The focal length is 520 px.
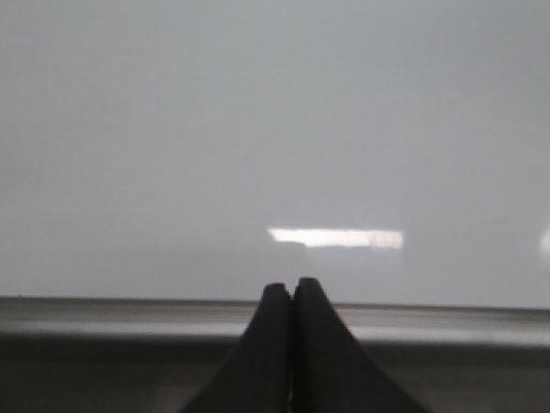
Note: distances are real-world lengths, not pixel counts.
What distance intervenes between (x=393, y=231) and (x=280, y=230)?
2.23 inches

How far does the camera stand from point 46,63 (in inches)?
10.53

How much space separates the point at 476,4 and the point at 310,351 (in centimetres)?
23.5

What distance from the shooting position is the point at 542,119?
0.257 meters

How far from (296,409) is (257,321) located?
2.0 cm

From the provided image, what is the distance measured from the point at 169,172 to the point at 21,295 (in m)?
0.092

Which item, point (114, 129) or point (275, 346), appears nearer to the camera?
point (275, 346)

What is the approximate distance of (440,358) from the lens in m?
0.264

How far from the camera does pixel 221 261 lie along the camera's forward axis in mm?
259

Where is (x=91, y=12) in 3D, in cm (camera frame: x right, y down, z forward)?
(-9.5, -10.0, 26.8)

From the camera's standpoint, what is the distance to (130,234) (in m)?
0.261

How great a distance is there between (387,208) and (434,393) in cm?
14.3

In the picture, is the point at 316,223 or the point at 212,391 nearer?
the point at 212,391

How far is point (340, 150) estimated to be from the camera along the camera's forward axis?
0.854 feet

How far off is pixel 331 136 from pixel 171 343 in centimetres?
12.8

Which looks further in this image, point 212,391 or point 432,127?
point 432,127

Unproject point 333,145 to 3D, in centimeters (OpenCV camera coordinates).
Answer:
(3.0, -3.1, 26.1)

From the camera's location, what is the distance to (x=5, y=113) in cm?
26.6

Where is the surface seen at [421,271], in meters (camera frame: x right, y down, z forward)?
(0.073, 0.032, 0.256)

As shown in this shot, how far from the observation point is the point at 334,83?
10.28 inches

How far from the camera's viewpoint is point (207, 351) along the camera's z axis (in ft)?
0.875
